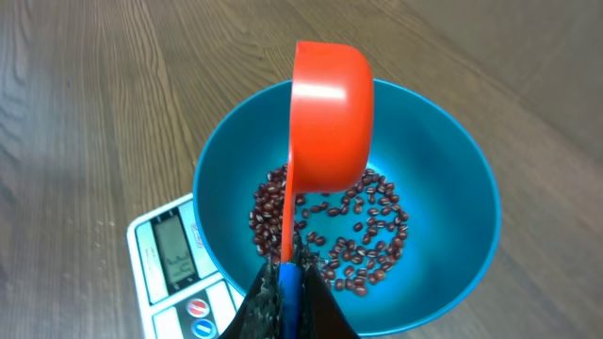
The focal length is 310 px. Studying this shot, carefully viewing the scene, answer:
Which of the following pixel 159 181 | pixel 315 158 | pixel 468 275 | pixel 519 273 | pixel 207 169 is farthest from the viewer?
pixel 159 181

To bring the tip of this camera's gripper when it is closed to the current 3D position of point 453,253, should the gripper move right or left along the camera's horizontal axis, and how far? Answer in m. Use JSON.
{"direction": "right", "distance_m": 0.088}

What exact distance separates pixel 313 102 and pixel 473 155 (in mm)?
127

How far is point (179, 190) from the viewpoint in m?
0.284

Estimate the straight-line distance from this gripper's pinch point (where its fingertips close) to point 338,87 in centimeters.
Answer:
6.3

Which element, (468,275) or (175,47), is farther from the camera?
(175,47)

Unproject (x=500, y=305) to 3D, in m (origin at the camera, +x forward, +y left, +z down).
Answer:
(0.228, -0.152, 0.104)

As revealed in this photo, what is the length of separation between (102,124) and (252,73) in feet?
0.585

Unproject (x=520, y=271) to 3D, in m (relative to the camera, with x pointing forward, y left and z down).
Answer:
(0.243, -0.177, 0.083)

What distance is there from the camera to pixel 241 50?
1.337 feet

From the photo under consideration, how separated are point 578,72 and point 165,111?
428 mm

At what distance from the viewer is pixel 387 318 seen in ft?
0.501

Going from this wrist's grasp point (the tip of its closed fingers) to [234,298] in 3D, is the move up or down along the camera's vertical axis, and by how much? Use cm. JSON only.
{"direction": "down", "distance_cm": 5.5}

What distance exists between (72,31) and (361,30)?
412 mm

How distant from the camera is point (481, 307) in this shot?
22.7cm

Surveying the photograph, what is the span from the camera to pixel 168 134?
32.2 centimetres

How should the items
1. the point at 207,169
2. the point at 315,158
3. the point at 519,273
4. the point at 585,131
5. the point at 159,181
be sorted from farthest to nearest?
the point at 585,131, the point at 159,181, the point at 519,273, the point at 207,169, the point at 315,158

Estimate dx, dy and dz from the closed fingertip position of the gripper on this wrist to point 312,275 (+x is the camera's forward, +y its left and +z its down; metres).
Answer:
(-0.014, -0.004, -0.006)

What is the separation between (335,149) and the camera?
0.103 m

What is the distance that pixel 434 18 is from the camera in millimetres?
444

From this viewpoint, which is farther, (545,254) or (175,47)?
(175,47)

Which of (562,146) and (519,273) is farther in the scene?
(562,146)

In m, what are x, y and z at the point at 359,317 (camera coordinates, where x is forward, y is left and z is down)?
(0.171, -0.034, 0.084)

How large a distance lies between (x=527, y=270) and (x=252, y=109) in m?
0.250

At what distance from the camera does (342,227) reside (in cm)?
21.9

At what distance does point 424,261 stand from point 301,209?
90mm

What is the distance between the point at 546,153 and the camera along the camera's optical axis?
12.24 inches
